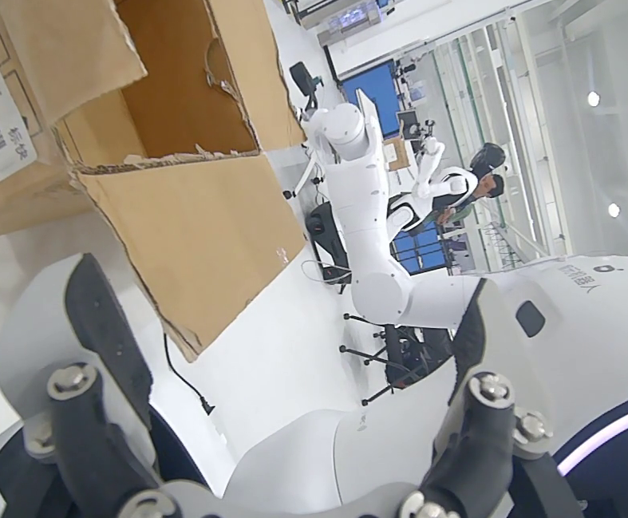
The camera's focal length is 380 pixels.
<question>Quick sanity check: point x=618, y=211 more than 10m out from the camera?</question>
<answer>No.</answer>
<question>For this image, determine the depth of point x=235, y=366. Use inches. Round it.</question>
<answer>About 70in from the camera.</answer>
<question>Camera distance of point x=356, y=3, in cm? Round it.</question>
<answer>Around 474cm.</answer>
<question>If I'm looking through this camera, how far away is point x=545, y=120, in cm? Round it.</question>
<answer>About 596cm.</answer>
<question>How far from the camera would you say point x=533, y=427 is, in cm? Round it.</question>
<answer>Maybe 8cm.</answer>
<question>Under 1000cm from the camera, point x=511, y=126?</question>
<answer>Yes.</answer>
